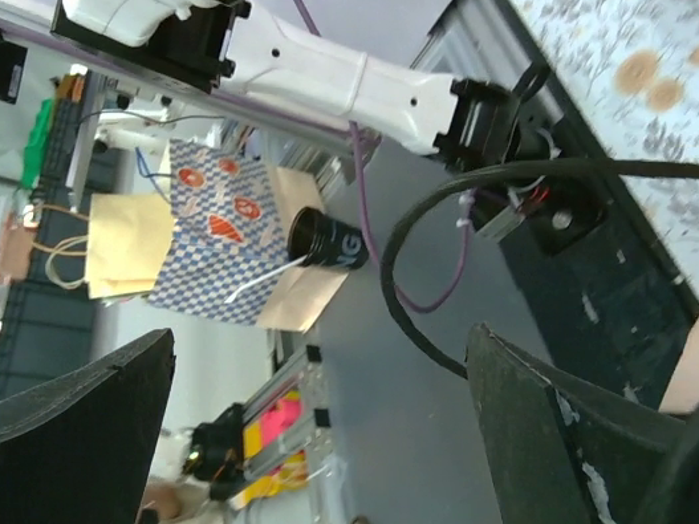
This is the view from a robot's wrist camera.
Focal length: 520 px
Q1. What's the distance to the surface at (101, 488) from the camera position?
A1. 9.7 centimetres

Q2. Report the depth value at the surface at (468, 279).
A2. 60.2 centimetres

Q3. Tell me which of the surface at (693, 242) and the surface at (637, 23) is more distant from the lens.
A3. The surface at (637, 23)

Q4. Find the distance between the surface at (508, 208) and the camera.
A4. 56.2 centimetres

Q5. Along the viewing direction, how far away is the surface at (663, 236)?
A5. 42.8 centimetres

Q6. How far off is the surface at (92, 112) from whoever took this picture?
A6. 85.2 centimetres

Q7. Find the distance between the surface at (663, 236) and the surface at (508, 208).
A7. 16.2 centimetres

